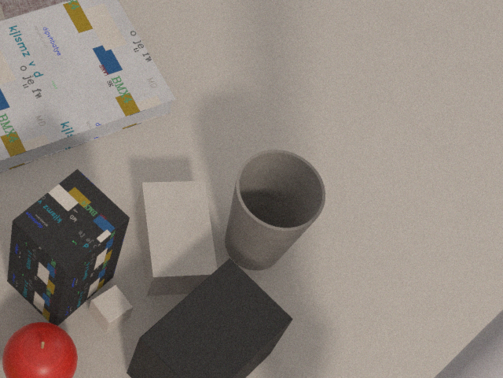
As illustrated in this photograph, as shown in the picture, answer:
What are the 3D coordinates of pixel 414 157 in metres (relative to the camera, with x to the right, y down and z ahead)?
(0.177, -0.035, 1.239)

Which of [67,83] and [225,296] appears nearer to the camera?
[225,296]

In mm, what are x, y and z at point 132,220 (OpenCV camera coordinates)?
(-118, 31, 1127)

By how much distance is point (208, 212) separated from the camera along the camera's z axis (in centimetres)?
109.9

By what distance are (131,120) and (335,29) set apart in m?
0.279

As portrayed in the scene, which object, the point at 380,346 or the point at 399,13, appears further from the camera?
the point at 399,13

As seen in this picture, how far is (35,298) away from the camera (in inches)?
40.99

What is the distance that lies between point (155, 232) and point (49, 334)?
0.147 m

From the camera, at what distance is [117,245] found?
1.018 meters

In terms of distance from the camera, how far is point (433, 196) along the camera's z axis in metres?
1.219

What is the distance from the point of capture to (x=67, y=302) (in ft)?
3.354

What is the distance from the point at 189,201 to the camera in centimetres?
110.1

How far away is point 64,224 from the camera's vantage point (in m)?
0.967

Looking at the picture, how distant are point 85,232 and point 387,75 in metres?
0.463

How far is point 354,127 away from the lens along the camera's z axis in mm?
1240

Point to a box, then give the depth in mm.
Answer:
(65,247), 958 mm

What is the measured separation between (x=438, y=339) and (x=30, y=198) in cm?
42.8

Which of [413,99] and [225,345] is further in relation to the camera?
[413,99]
